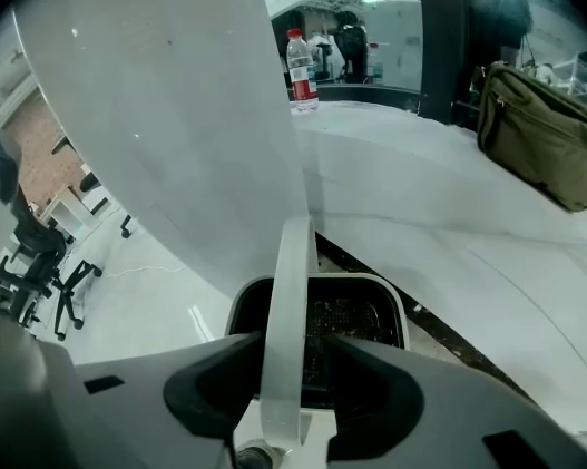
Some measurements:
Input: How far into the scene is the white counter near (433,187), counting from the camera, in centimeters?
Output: 19.1 centimeters
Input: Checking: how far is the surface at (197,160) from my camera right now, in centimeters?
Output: 19.6 centimeters
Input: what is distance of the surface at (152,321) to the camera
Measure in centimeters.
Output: 46.3 centimeters
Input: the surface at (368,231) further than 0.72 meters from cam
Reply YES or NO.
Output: NO
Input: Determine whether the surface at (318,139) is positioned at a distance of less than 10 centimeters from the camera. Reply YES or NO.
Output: NO
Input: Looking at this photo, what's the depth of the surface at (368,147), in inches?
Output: 9.4 inches
